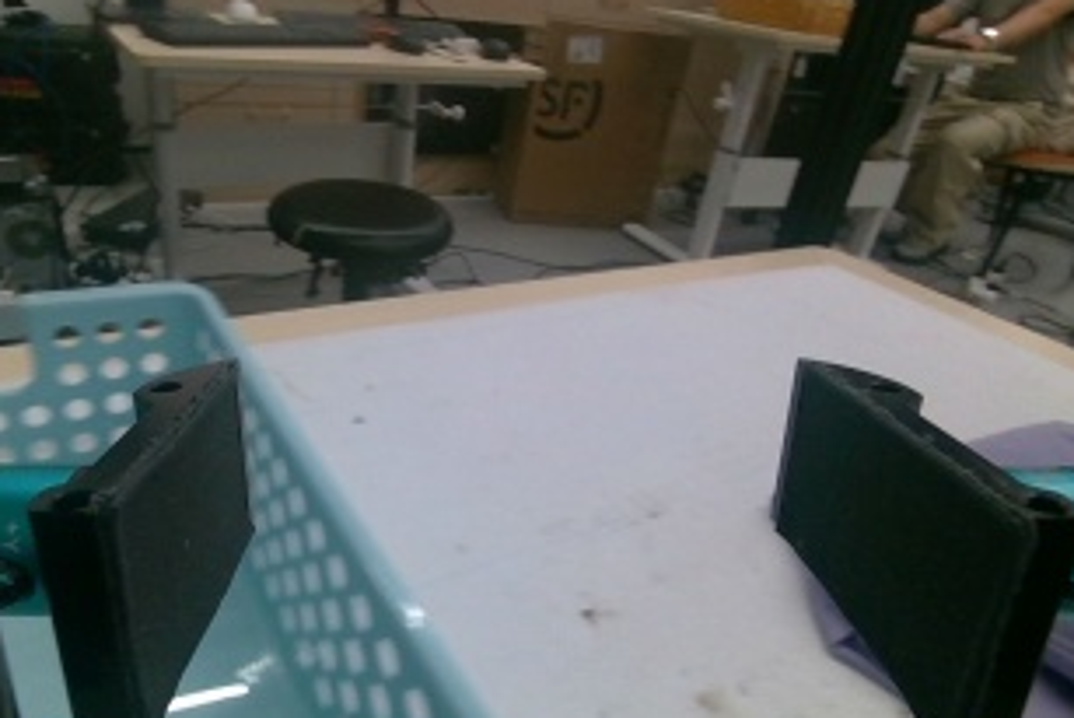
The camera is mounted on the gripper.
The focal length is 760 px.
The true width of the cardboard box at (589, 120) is fifty-five centimetres.
